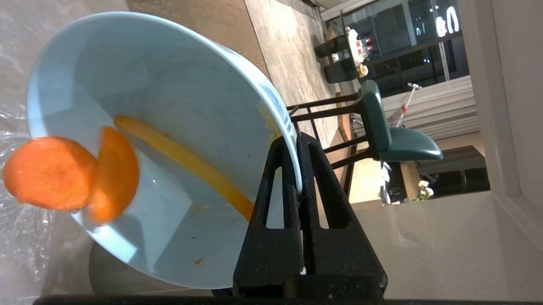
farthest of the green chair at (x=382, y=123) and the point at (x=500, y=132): the green chair at (x=382, y=123)
